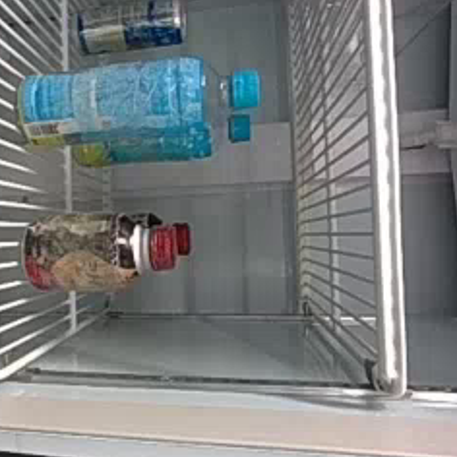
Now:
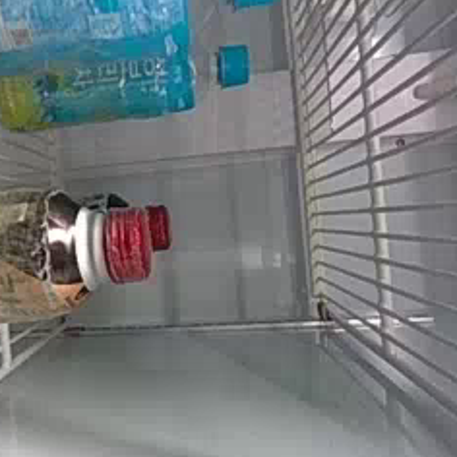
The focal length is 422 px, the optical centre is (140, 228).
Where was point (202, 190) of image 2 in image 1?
[218, 211]
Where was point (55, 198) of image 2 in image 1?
[121, 218]
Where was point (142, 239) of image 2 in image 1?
[171, 245]
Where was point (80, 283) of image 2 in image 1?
[134, 269]
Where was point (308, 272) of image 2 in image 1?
[298, 278]
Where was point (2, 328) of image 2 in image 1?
[72, 302]
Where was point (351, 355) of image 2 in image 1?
[317, 337]
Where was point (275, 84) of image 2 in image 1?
[278, 133]
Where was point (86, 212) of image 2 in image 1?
[138, 227]
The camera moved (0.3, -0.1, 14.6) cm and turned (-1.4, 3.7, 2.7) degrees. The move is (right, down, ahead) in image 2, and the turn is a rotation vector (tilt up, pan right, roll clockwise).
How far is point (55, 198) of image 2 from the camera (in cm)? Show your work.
In image 1: (121, 218)
Lens distortion: small
Without the rotation = (121, 218) rotated by (1.4, -3.7, -2.7) degrees = (93, 209)
Disparity in x = 93 - 55 = 38 px
Pixels from centre = 93 - 140 = -47 px
Depth = (focal length * move right - pixels from centre * move ahead) / disparity = (422 * 0.3 - (-47) * 14.6) / 38 = (126.6 - (-686.2)) / 38 = 812.8 / 38 = 21.4 cm
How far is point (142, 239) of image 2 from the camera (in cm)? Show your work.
In image 1: (171, 245)
Lens distortion: small
Without the rotation = (171, 245) rotated by (1.4, -3.7, -2.7) degrees = (144, 234)
Disparity in y = 234 - 239 = -5 px, too small to triangulate
Estimated depth ≈ 20.7 cm
